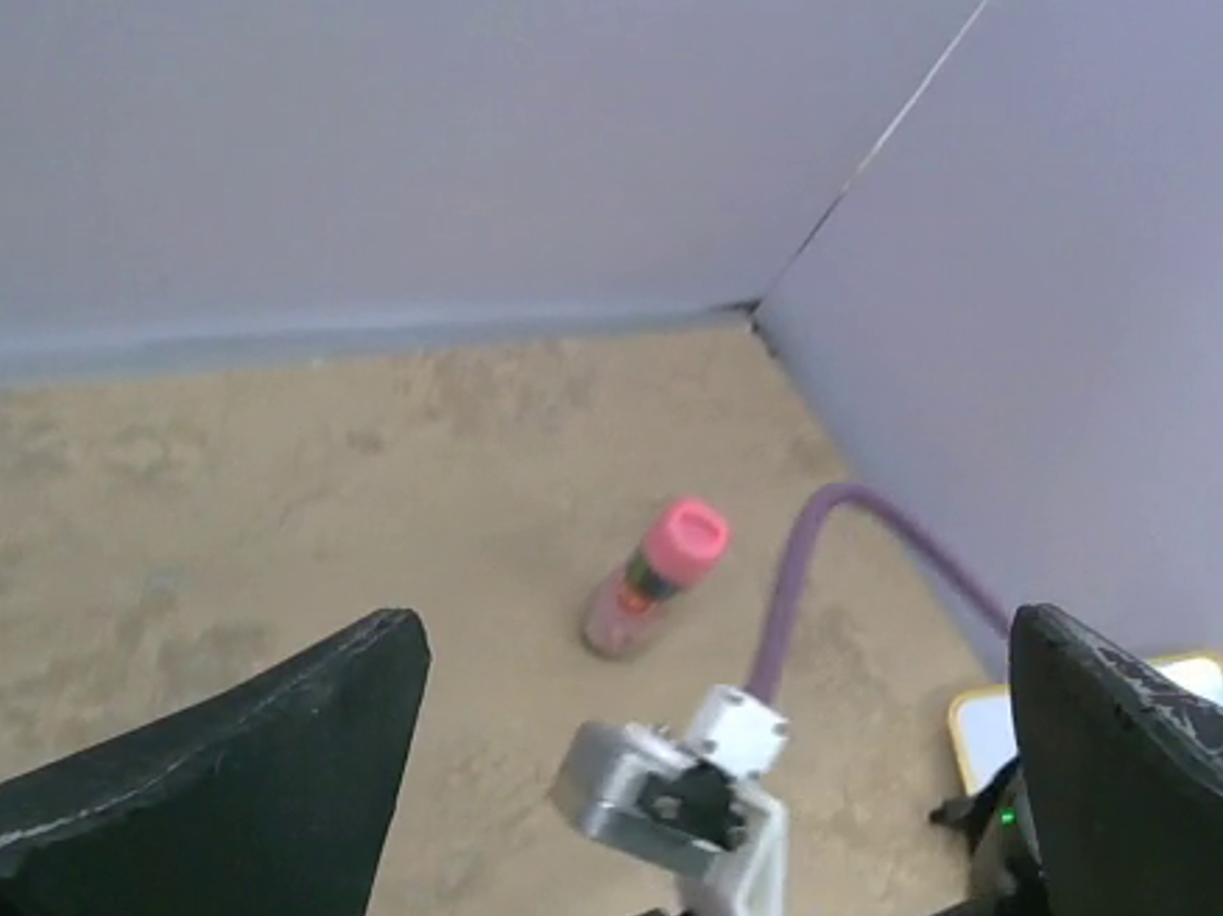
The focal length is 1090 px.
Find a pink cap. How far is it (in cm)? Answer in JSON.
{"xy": [688, 537], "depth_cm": 61.9}
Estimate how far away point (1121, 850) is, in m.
0.102
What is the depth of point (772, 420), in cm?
93.9
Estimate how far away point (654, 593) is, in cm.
64.3
